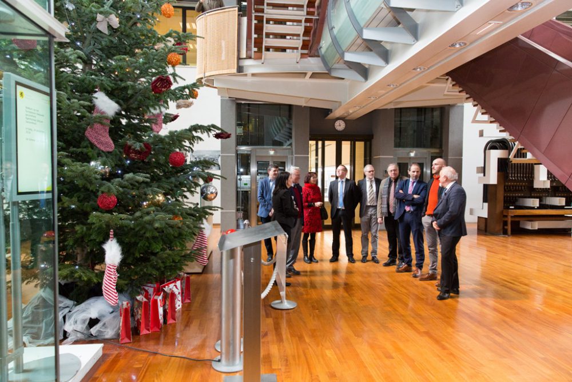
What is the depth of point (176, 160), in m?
3.863
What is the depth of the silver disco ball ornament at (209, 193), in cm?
540.6
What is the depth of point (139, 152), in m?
3.643
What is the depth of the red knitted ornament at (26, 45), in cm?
195.2
